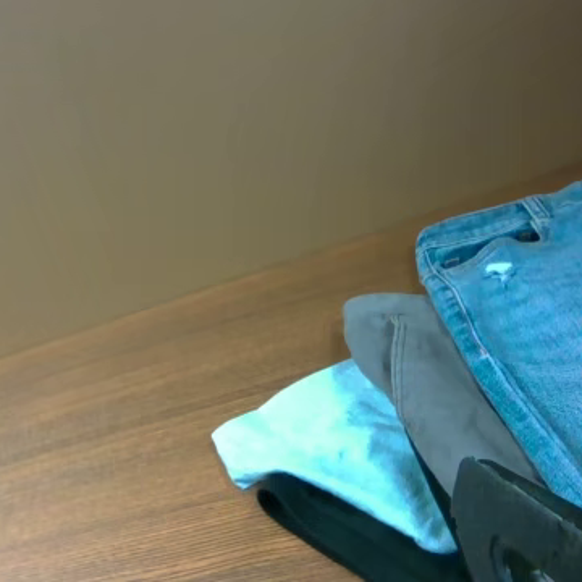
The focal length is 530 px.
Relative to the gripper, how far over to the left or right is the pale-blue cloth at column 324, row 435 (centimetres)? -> 7.2 centimetres to the right
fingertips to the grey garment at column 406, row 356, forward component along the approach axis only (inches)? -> Around 7.7 inches
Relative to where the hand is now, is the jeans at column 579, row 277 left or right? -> Right
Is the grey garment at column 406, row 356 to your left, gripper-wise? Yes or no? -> No
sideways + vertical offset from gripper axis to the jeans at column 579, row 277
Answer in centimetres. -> 23.1 centimetres to the right and 5.9 centimetres down
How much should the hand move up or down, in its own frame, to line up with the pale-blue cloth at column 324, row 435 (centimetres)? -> 16.1 centimetres down
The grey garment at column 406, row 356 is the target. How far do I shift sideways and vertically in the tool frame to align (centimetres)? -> 11.3 centimetres to the right and 9.4 centimetres down
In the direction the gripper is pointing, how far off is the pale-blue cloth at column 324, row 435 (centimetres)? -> Around 20.4 centimetres
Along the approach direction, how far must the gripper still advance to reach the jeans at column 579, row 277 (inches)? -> Around 9.2 inches
